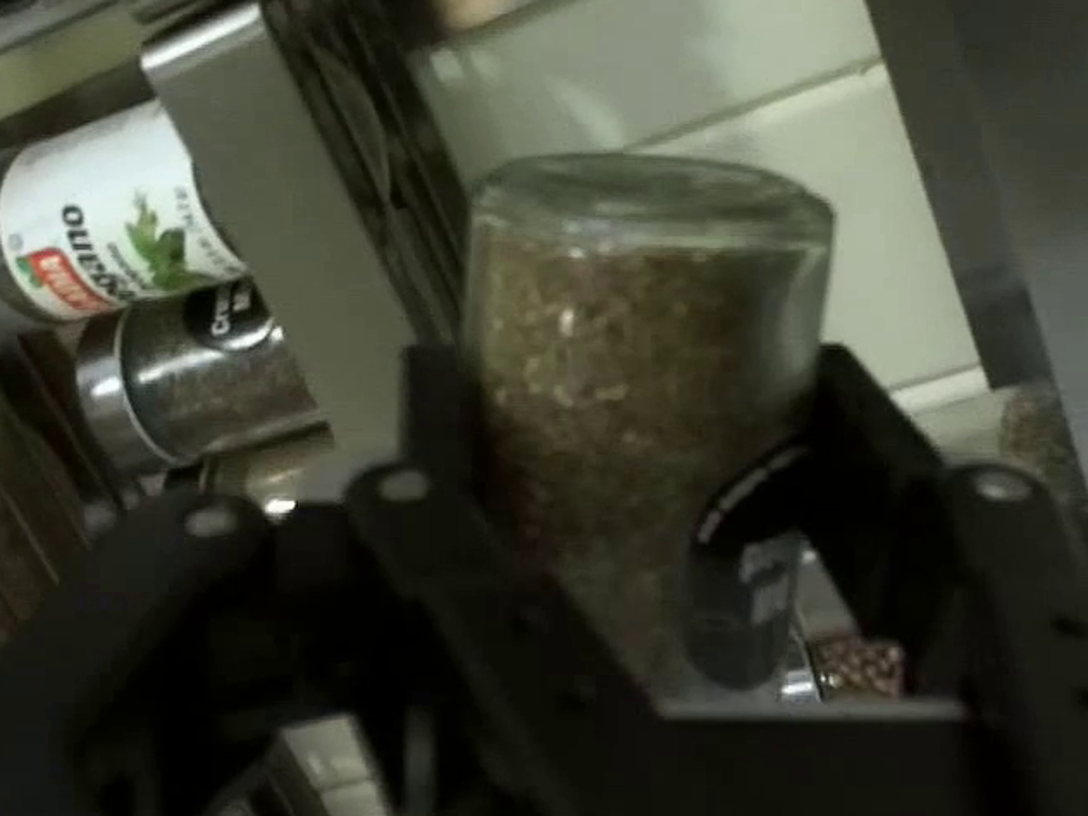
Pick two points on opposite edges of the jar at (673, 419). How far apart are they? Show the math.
Real size ≈ 3.4 cm
Edge pixels: (485, 396), (789, 434)
Size in pixels = √((789 - 485)² + (434 - 396)²) = 306 px
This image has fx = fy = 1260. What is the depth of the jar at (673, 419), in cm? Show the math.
Distance from the camera = focal length · real size / size in pixels = 1260 · 3.4 / 306 = 14.0 cm
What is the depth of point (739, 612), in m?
0.14
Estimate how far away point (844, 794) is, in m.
0.09
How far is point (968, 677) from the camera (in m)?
0.10
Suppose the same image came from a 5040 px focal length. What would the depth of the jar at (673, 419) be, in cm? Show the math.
Distance from the camera = focal length · real size / size in pixels = 5040 · 3.4 / 306 = 56.0 cm
